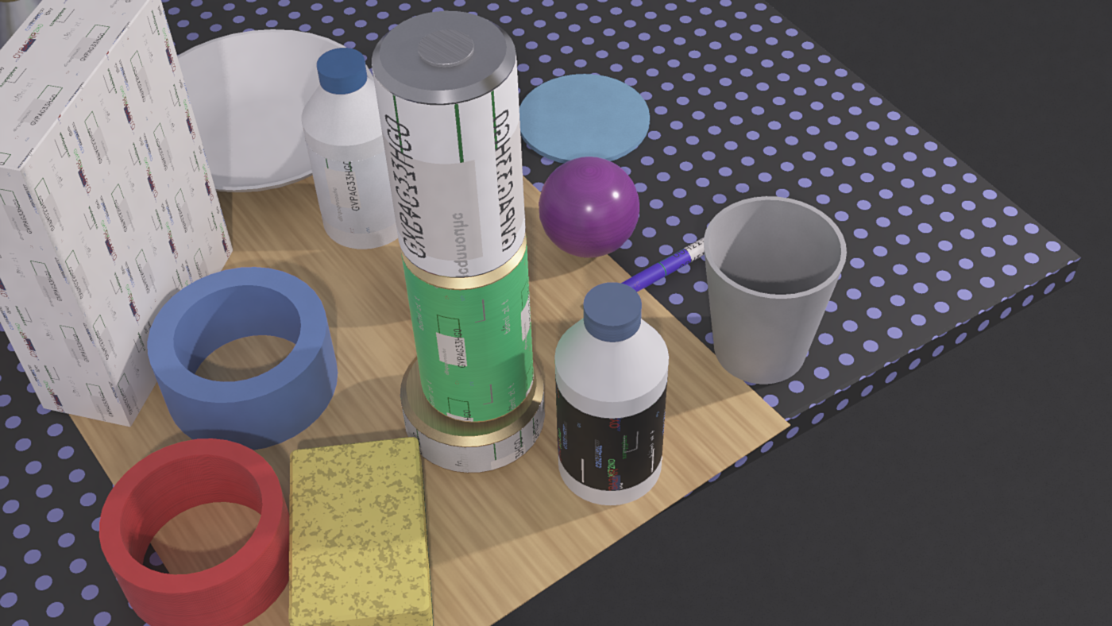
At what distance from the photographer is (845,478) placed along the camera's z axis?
1512mm

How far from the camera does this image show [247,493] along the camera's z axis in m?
0.776

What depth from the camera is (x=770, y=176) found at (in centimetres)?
96.5

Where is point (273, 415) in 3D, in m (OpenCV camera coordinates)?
(-0.166, 0.060, 0.799)

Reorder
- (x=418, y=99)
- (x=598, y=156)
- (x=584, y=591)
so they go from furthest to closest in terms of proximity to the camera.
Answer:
(x=584, y=591) > (x=598, y=156) > (x=418, y=99)

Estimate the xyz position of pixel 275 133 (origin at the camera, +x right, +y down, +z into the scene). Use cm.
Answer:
(-20.6, -13.1, 99.8)

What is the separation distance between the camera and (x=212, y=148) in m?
0.989

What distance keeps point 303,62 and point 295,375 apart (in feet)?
1.091

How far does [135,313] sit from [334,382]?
0.412ft

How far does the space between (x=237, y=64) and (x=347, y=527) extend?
44.0cm

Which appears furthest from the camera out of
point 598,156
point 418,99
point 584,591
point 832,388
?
point 584,591

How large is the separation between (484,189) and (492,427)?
0.602 feet

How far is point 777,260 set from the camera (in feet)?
2.770

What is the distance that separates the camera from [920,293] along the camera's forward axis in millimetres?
889

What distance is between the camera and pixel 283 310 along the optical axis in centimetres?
84.8

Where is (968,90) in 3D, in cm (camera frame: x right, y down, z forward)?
(58.9, -31.7, 194.1)

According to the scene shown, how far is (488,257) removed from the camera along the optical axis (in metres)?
0.680

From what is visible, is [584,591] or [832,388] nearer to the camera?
[832,388]

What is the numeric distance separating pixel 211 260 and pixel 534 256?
0.700 ft

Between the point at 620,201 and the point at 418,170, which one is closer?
the point at 418,170

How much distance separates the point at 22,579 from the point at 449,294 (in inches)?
11.77

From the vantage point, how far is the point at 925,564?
1439 mm

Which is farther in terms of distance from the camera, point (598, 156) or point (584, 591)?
point (584, 591)
